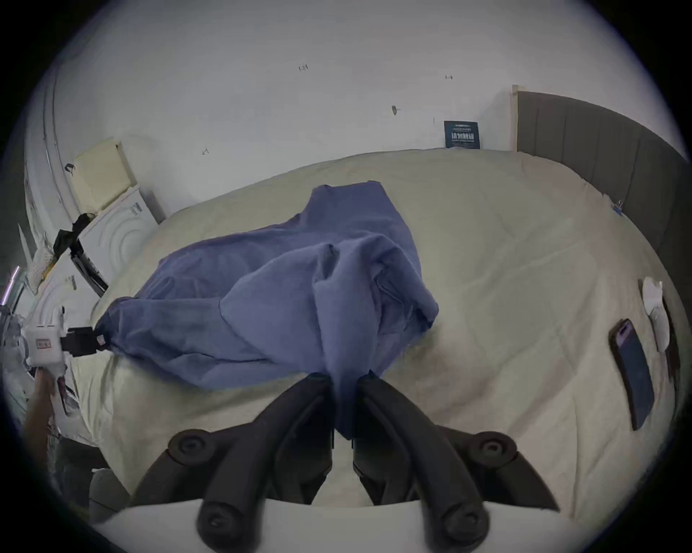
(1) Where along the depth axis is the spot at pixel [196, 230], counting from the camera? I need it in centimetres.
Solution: Approx. 54.9 centimetres
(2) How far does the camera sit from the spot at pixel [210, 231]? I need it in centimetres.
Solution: Approx. 49.6 centimetres
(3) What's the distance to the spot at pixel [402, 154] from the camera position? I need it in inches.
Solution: Approx. 26.3 inches
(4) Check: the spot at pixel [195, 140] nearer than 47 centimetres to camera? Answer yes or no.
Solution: No
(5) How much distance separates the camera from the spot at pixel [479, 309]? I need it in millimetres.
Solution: Approx. 177 millimetres
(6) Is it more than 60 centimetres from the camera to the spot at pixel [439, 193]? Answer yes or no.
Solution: No
